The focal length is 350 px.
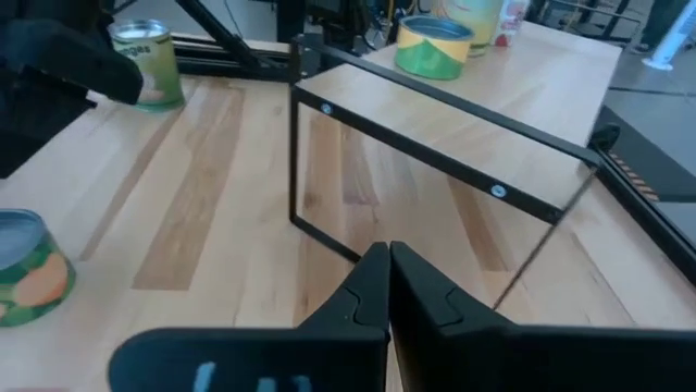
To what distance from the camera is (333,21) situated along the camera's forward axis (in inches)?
20.67

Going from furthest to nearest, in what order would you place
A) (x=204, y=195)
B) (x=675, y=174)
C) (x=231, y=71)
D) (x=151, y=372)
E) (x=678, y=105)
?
(x=678, y=105) > (x=675, y=174) > (x=231, y=71) > (x=204, y=195) > (x=151, y=372)

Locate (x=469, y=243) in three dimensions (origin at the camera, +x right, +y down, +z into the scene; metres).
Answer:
(0.123, 0.046, 0.367)

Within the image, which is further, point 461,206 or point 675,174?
point 675,174

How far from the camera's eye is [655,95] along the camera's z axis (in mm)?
2970

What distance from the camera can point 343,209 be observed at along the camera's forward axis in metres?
0.38

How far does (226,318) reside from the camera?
0.28 metres

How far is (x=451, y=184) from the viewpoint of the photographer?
0.44 meters

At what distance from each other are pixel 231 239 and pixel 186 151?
0.510 ft

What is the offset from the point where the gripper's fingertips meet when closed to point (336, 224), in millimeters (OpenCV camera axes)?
(-26, 8, 256)

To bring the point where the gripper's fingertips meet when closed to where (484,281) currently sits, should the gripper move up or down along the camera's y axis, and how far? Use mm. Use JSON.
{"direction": "down", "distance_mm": 59}

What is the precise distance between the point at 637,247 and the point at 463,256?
21.1cm

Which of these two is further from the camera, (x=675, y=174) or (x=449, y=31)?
(x=675, y=174)

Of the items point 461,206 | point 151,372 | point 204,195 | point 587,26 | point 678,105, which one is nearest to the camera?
point 151,372

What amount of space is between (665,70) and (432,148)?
4561 millimetres

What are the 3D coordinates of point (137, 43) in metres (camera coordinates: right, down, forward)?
(-0.259, -0.189, 0.423)

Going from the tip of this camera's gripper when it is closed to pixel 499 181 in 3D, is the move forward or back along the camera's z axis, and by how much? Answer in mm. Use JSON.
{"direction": "forward", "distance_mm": 97}

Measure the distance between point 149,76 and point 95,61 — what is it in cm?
28.4

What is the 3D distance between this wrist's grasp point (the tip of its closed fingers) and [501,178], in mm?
131

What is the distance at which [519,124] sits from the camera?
7.45 inches

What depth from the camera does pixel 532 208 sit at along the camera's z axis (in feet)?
0.66

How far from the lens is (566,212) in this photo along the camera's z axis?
192 millimetres

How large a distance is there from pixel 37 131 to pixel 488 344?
0.31 meters

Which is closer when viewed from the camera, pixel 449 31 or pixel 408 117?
pixel 408 117

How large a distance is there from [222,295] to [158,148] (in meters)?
0.23

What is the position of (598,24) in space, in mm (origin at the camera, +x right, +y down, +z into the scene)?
(2503, -1769, 3538)

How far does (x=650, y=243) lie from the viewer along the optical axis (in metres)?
0.40
